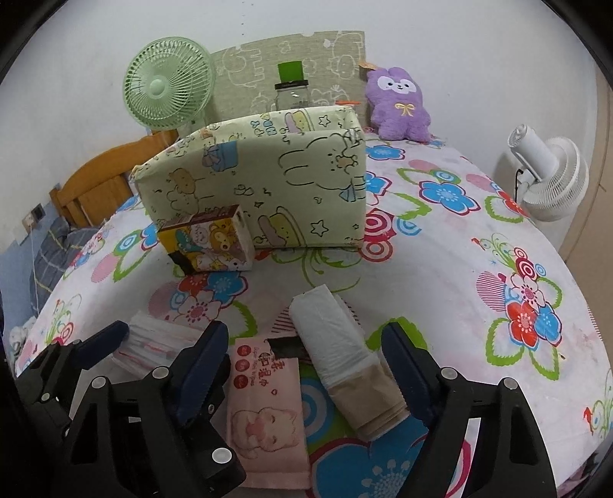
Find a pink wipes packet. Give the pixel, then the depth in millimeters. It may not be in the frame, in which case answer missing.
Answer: (266,406), 102 mm
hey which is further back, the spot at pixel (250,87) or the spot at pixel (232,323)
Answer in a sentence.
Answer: Of the spot at pixel (250,87) and the spot at pixel (232,323), the more remote from the camera is the spot at pixel (250,87).
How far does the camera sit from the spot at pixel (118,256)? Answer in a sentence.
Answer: From the viewpoint of this photo, the spot at pixel (118,256) is 244 mm away.
